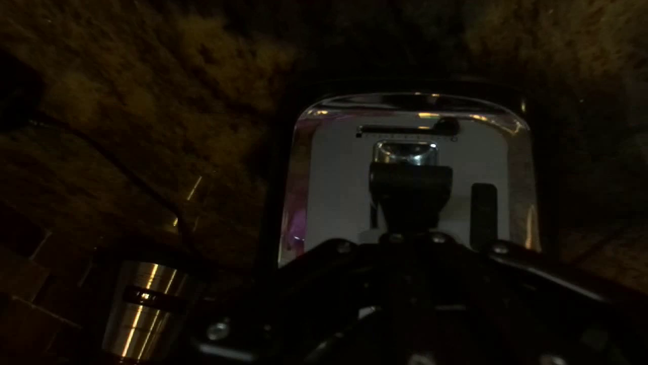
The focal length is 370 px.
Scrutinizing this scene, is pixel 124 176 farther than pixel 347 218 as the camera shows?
Yes

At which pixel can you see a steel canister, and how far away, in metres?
[144, 312], 0.501 metres

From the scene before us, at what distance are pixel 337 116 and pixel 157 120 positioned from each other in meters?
0.19

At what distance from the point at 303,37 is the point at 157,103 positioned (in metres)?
0.14

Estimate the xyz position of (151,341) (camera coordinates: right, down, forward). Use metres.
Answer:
(-0.234, 0.211, 0.498)

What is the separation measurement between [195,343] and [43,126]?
1.225 ft

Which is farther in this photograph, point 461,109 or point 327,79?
point 327,79

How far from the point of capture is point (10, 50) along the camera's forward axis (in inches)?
11.14

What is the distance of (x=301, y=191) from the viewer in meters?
0.20

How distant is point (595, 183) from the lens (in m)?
0.31

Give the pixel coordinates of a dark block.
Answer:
(410,179)

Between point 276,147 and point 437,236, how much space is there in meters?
0.12

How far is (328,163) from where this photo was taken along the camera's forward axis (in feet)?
0.67

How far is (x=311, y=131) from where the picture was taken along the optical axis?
212 millimetres

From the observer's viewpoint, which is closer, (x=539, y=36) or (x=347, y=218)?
(x=347, y=218)

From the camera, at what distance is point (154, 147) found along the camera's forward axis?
0.36 metres

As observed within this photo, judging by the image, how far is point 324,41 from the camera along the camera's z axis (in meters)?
0.24

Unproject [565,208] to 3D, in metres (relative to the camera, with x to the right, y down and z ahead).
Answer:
(0.218, 0.022, 0.339)

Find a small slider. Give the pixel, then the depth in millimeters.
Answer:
(448, 126), 205 millimeters

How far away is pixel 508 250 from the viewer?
0.387 ft
